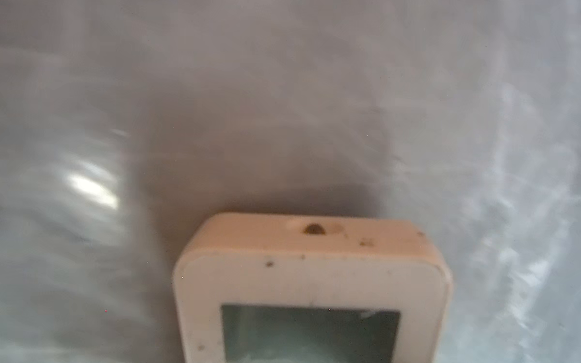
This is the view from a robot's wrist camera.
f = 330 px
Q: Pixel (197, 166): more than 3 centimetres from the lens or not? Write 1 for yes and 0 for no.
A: 1
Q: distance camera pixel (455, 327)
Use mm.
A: 113 millimetres
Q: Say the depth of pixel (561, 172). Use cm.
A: 9.5 centimetres
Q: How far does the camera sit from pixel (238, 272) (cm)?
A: 6.1 centimetres
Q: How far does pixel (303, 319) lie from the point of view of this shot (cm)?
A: 6.4 centimetres
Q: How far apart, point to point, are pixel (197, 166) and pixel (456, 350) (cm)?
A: 11.4 centimetres
